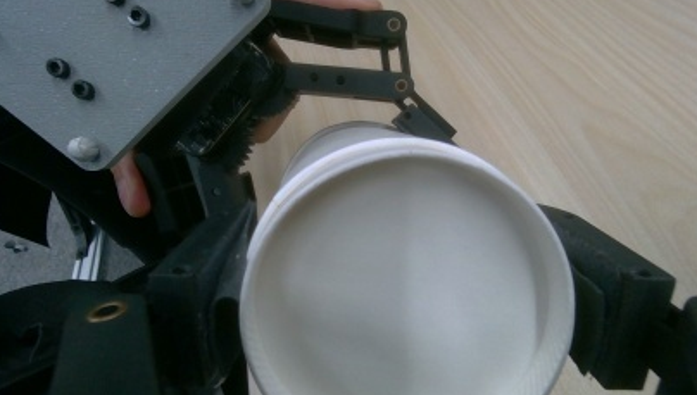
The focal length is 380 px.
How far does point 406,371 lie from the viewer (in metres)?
0.075

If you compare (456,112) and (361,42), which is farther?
(456,112)

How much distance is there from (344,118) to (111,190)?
27.8 centimetres

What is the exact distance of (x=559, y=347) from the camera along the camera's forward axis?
71 mm

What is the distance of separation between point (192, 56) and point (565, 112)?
0.806 ft

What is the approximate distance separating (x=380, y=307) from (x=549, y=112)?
0.234 m

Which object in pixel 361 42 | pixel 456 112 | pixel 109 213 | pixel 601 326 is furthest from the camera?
pixel 109 213

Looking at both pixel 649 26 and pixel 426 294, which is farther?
pixel 649 26

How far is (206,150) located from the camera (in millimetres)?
136

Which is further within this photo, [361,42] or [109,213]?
[109,213]

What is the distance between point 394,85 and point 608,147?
0.549 ft

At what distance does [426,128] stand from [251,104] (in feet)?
0.220

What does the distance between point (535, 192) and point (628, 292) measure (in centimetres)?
17.3

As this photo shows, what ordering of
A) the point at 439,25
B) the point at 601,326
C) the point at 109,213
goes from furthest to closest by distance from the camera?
the point at 109,213 → the point at 439,25 → the point at 601,326

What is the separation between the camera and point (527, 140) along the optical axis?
0.803ft

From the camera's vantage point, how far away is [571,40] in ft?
0.925

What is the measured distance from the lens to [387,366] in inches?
2.96

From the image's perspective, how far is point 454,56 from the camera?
30.2cm

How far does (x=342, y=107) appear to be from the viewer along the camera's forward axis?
0.300 meters

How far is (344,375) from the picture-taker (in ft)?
0.247

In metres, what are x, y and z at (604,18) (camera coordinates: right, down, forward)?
(0.199, -0.139, 0.286)

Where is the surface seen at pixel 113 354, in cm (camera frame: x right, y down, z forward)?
(-3.2, 2.1, 5.1)

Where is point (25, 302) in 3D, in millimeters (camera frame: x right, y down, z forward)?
(-266, 87, 310)
